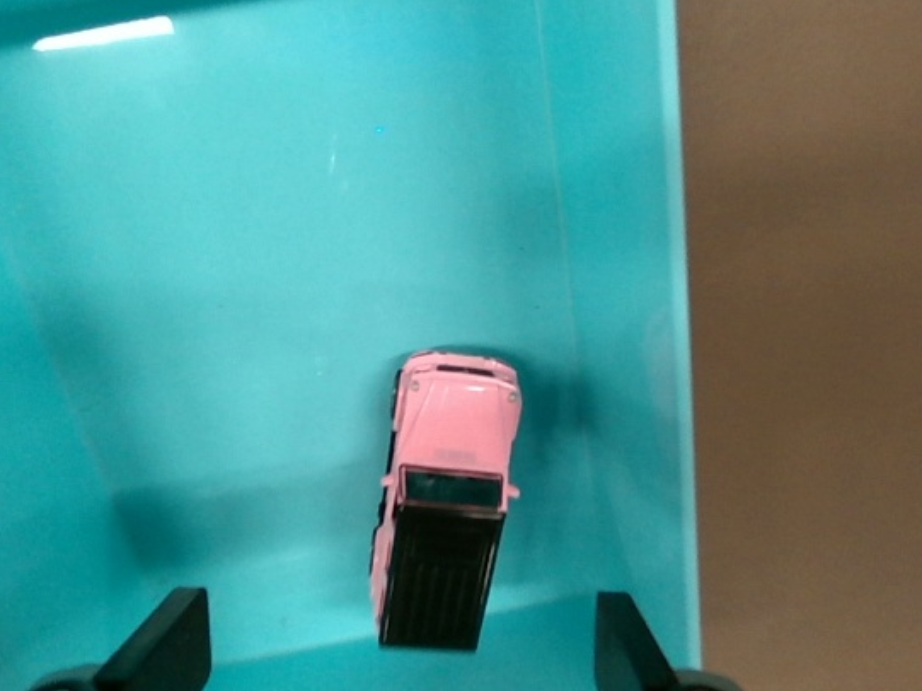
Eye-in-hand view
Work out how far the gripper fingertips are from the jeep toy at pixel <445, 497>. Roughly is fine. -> 10 centimetres
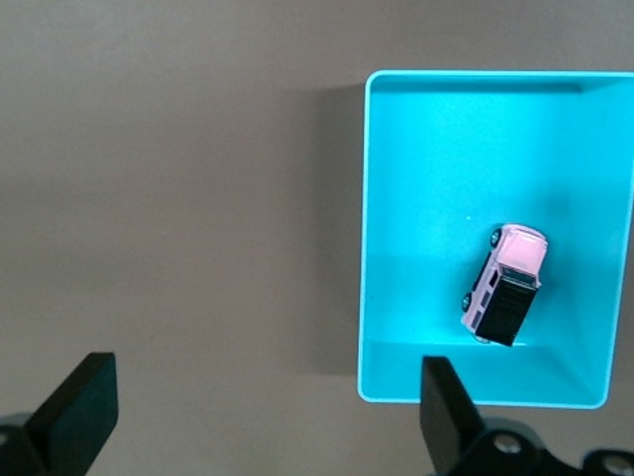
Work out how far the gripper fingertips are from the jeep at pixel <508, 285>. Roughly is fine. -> 44 centimetres
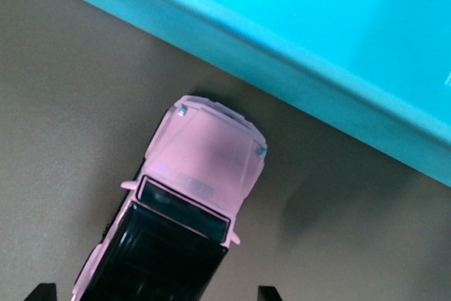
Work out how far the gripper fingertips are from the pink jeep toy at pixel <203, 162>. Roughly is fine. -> 7 centimetres
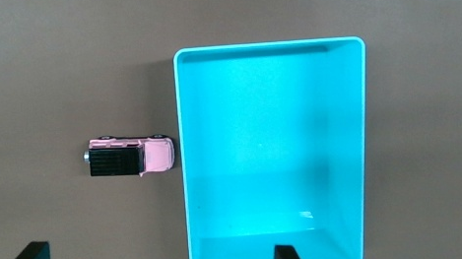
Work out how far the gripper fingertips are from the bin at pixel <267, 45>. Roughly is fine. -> 37 centimetres
